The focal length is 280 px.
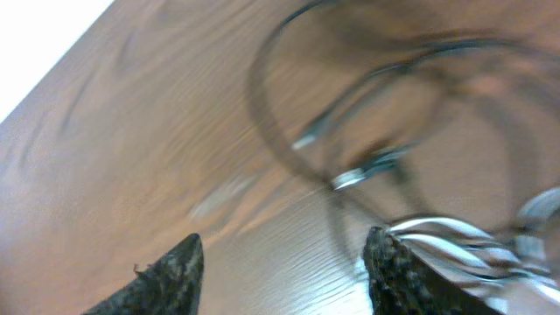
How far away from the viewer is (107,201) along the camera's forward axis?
36.3 cm

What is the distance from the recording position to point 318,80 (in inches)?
10.65

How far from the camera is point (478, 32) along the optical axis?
0.225 m

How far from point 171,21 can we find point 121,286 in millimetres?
330

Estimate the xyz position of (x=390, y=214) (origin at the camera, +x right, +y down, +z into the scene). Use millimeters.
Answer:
(97, 50, 243)

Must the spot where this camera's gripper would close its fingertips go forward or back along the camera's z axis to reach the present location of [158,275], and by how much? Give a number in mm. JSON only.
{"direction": "back", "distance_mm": 26}

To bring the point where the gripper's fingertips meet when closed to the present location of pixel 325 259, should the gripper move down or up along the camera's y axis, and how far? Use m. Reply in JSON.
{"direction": "down", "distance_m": 0.060}

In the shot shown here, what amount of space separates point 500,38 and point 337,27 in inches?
5.10

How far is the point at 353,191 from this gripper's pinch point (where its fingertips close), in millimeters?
174

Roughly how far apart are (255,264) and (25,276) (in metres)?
0.379

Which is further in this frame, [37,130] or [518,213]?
[37,130]

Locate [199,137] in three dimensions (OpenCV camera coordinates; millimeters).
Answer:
(-87, -21, 317)

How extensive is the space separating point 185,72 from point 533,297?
1.231 ft

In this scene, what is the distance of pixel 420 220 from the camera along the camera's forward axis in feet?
0.769

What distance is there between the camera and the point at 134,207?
346mm

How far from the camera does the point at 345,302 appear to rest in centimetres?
25.4

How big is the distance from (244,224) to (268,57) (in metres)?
0.173

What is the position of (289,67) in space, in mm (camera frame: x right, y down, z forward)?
(12, -88, 282)

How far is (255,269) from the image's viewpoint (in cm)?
28.7

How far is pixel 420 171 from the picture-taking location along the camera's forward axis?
0.236 meters

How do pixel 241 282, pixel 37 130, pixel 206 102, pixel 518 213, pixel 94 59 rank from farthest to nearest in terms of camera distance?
pixel 37 130, pixel 94 59, pixel 206 102, pixel 241 282, pixel 518 213

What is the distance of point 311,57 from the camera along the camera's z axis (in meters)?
0.274

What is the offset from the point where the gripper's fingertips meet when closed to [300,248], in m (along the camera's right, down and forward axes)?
(0.022, 0.053, 0.176)

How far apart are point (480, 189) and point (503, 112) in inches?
2.43

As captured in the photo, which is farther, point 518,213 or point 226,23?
point 226,23

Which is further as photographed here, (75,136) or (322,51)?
(75,136)

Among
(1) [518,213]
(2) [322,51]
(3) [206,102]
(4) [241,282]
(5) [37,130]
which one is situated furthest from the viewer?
(5) [37,130]
